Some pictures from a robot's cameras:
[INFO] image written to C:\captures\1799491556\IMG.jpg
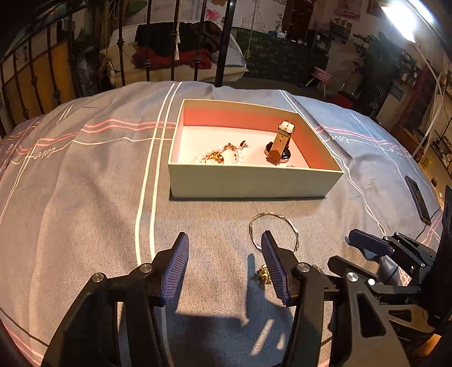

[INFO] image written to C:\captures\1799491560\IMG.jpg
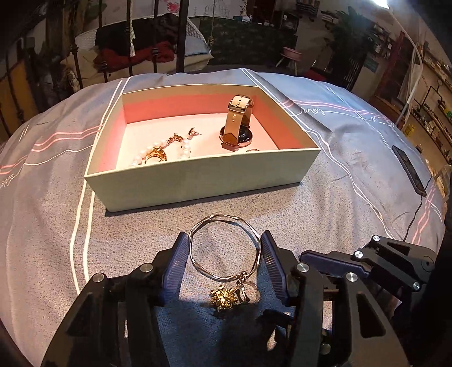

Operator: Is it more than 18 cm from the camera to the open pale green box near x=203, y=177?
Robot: no
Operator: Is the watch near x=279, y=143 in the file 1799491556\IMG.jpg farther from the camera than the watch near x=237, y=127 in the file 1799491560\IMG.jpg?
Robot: yes
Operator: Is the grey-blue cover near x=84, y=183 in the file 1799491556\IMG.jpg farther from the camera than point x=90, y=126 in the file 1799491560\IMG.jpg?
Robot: no
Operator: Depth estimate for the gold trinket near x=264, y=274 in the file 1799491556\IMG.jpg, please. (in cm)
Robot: 13.2 cm
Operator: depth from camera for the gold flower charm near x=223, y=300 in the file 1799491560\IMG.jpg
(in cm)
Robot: 9.6 cm
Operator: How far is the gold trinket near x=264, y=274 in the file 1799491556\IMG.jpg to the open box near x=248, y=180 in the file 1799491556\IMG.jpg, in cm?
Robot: 8.8 cm
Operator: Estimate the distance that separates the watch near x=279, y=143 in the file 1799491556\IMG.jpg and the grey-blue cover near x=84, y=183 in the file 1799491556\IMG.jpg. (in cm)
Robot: 25.0 cm
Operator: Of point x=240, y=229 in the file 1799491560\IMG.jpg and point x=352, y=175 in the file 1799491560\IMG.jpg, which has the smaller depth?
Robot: point x=240, y=229 in the file 1799491560\IMG.jpg
